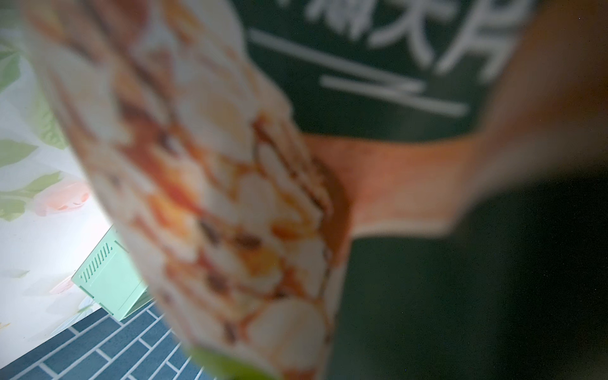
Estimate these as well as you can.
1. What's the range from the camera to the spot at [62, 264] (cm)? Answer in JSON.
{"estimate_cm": 29.5}
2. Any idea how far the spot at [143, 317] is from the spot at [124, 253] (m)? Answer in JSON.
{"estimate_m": 0.392}
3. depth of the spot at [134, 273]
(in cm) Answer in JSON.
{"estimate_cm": 31.6}
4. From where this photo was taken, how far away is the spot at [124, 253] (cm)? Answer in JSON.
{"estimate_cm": 31.5}
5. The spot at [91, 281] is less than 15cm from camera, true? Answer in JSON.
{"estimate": false}
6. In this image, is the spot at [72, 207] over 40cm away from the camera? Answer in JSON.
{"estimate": false}
